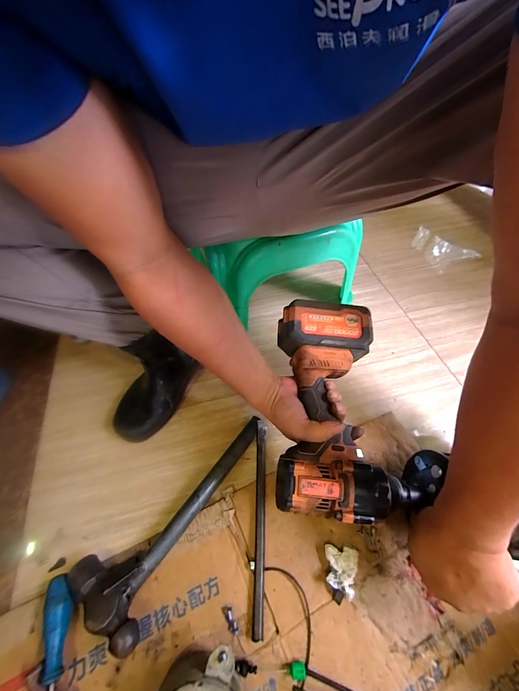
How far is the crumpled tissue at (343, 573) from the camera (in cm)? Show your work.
Edges: (339, 548), (339, 604)
True size: about 7.5 cm
Size in the image = 604 - 548 = 56 px
Focal length: about 280 px
Depth = focal length * true size / size in the image = 280 * 7.5 / 56 = 37.5 cm
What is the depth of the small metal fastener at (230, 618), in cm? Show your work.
Edges: (225, 605), (235, 635)
True size: about 3.8 cm
Size in the image = sqrt((235 - 225)^2 + (635 - 605)^2) = 32 px
Depth = focal length * true size / size in the image = 280 * 3.8 / 32 = 33.2 cm
